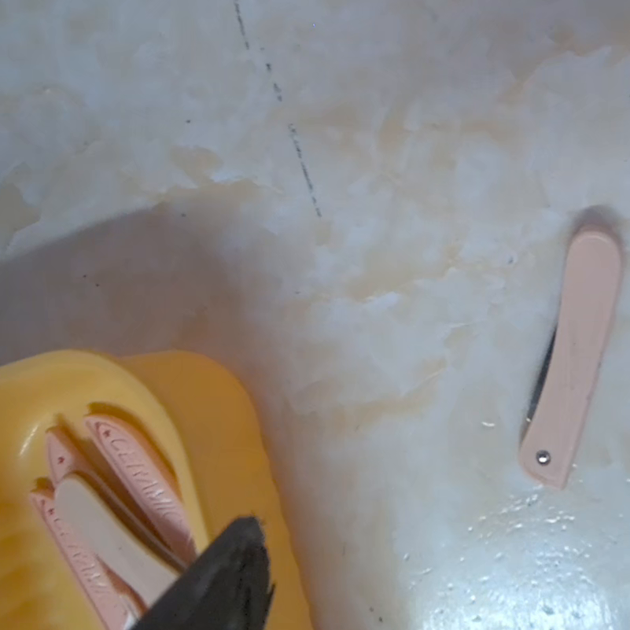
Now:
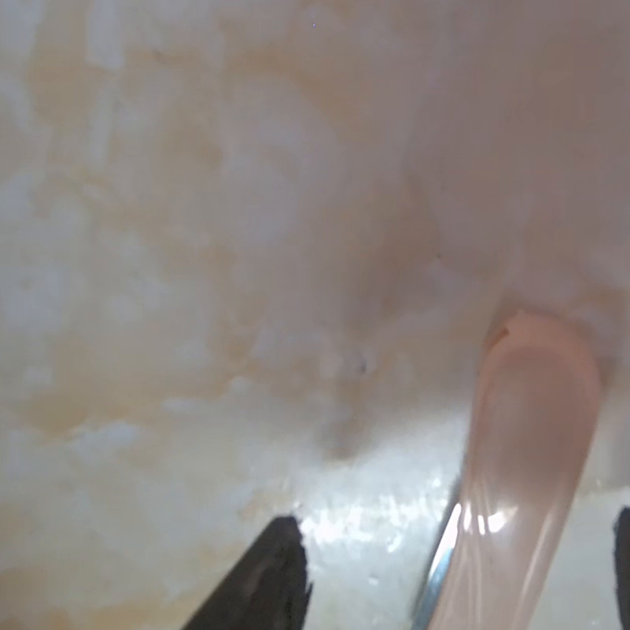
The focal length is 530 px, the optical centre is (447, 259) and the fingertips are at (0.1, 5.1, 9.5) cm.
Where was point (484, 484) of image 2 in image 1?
[569, 308]
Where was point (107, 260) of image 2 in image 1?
[398, 212]
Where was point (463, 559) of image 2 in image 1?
[558, 349]
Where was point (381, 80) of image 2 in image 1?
[525, 132]
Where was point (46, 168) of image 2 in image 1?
[378, 172]
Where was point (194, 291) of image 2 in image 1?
[436, 225]
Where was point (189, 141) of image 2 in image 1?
[442, 159]
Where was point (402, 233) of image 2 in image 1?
[531, 196]
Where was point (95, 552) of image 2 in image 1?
[366, 368]
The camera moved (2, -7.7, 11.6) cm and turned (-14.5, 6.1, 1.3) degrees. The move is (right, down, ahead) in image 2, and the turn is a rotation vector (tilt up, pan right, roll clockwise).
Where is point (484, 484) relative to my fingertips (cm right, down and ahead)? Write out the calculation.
Match in image 1: (569, 308)
Lens distortion: small
Corrected for the turn = (569, 308) rotated by (14.5, -6.1, -1.3) degrees = (511, 171)
Parallax in y = 171 - 484 = -313 px
Pixels from centre = 171 - 259 = -88 px
Depth = (focal length * move down - pixels from centre * move ahead) / parallax = (530 * (-7.7) - (-88) * 11.6) / (-313) = (-4081 - (-1020.8)) / (-313) = -3060.2 / (-313) = 9.8 cm
Right of the camera ≈ 0.7 cm
Down from the camera ≈ 3.9 cm
Offset = (right, down, depth) - fingertips = (0.7, 3.9, 9.8) - (0.1, 5.1, 9.5) = (0.6, -1.2, 0.3) cm
Is that point where the fingertips would close? maybe
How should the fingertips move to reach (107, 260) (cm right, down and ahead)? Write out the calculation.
Match in image 1: (398, 212)
Lens distortion: small
Corrected for the turn = (398, 212) rotated by (14.5, -6.1, -1.3) degrees = (333, 70)
Parallax in x = 333 - 107 = 226 px
Pixels from centre = 333 - 447 = -114 px
Depth = (focal length * move right - pixels from centre * move ahead) / parallax = (530 * 2 - (-114) * 11.6) / 226 = (1060 - (-1322.4)) / 226 = 2382.4 / 226 = 10.5 cm
Right of the camera = (x - centre x) * depth / focal length = (107 - 447) * 10.5 / 530 = -6.7 cm
Down from the camera = (y - centre y) * depth / focal length = (260 - 259) * 10.5 / 530 = 0.0 cm
Offset = (right, down, depth) - fingertips = (-6.7, 0.0, 10.5) - (0.1, 5.1, 9.5) = (-6.8, -5.1, 1.0) cm
Is that point where the fingertips would close? no
